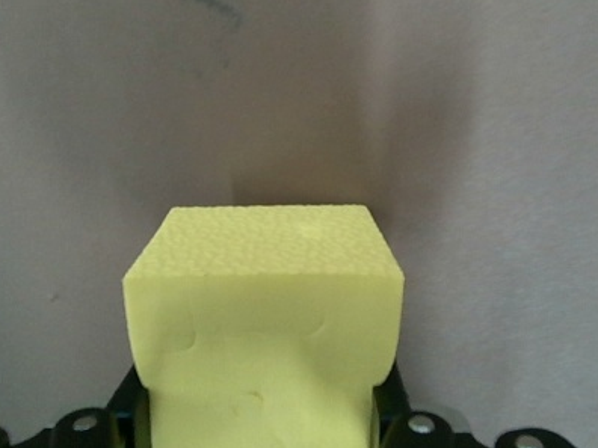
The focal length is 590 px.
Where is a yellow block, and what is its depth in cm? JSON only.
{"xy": [265, 308], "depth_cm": 12.3}
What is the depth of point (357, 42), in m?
0.17
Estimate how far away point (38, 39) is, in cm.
18.5
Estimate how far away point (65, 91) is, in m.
0.19
